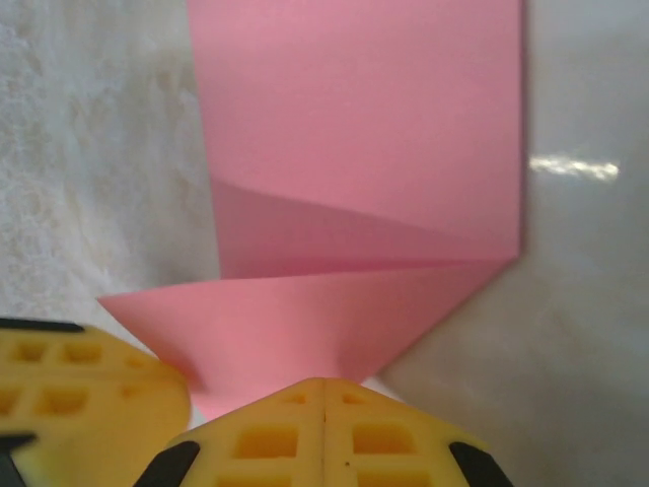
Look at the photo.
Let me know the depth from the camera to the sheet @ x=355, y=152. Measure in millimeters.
92

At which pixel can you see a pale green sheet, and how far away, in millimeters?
Not in view.

